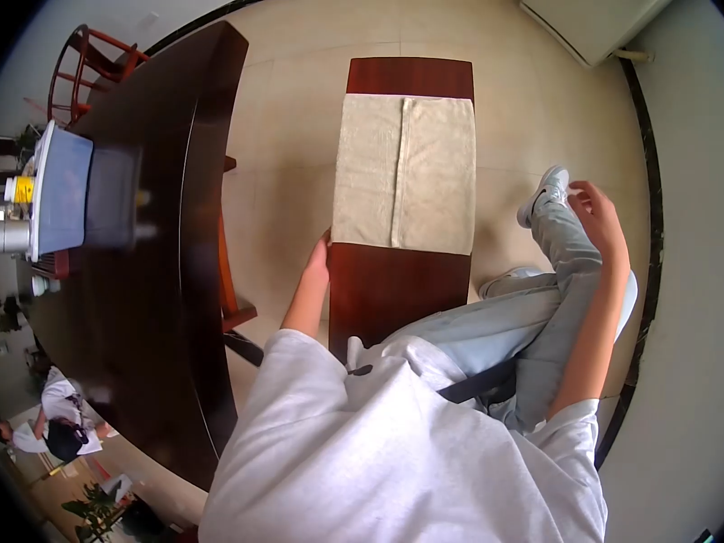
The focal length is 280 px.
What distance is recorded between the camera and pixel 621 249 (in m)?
0.27

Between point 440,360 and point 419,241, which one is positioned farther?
point 419,241

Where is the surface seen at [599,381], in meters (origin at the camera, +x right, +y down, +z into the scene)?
(0.340, 0.162, 0.269)

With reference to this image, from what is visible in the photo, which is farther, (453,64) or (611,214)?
(453,64)

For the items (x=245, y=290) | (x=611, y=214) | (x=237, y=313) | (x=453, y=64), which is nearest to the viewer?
(x=611, y=214)

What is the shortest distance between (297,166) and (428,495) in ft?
3.58

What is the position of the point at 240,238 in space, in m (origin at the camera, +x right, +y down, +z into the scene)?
(-0.524, -0.141, 1.119)

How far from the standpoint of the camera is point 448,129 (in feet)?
1.65

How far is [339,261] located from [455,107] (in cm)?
41.9

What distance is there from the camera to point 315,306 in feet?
1.72

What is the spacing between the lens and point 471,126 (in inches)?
19.39

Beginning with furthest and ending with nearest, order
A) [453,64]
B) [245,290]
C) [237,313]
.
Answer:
1. [245,290]
2. [237,313]
3. [453,64]

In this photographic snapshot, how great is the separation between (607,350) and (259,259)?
1.16 meters

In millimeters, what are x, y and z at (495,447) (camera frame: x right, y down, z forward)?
(155, 210, 256)

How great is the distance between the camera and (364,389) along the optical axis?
0.36 m

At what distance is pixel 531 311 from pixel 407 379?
24.9cm

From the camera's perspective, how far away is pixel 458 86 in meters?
0.48

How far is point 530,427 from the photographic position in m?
0.36

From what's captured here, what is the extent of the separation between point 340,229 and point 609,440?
173.4 cm

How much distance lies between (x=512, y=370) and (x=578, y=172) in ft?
2.93

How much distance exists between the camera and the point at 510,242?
91.7 centimetres

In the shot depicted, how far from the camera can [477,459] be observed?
251 millimetres

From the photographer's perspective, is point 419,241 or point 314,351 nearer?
point 314,351
